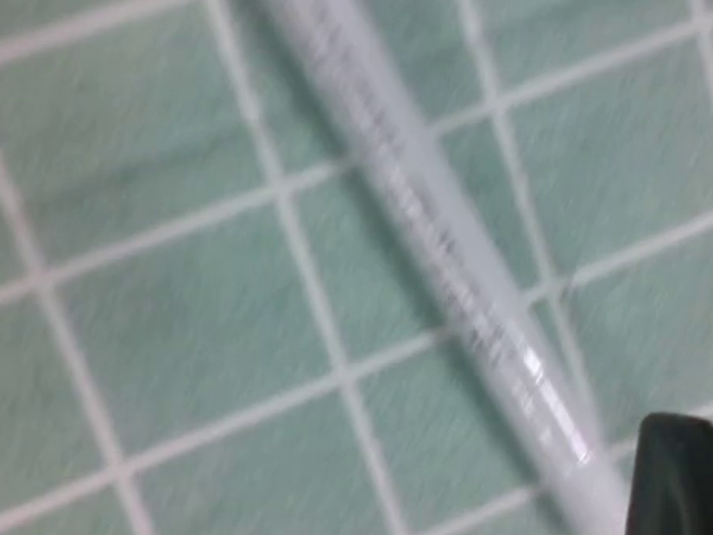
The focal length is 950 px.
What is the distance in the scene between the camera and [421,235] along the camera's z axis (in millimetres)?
190

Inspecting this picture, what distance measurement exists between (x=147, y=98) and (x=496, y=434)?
0.096 meters

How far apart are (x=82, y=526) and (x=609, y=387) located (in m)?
0.109

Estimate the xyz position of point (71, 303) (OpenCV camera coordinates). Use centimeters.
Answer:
(-5.2, 0.7, 17.6)

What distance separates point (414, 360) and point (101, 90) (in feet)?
0.258

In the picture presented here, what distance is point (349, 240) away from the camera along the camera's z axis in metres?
0.187

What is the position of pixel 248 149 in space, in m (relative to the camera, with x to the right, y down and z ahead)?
(-0.020, -0.022, 0.181)

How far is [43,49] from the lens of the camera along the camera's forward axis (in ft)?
0.565

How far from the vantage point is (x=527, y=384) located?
195 millimetres

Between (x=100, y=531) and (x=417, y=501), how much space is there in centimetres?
6.2

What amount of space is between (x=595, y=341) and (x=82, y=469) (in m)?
0.106

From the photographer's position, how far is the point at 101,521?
18.0 centimetres

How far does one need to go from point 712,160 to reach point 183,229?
0.111 m

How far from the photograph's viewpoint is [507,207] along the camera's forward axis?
0.193m

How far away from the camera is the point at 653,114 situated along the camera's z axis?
7.83 inches

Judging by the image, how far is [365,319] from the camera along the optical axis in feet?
0.617

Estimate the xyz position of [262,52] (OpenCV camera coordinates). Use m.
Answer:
(-0.018, -0.040, 0.181)

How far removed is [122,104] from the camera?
17.6cm
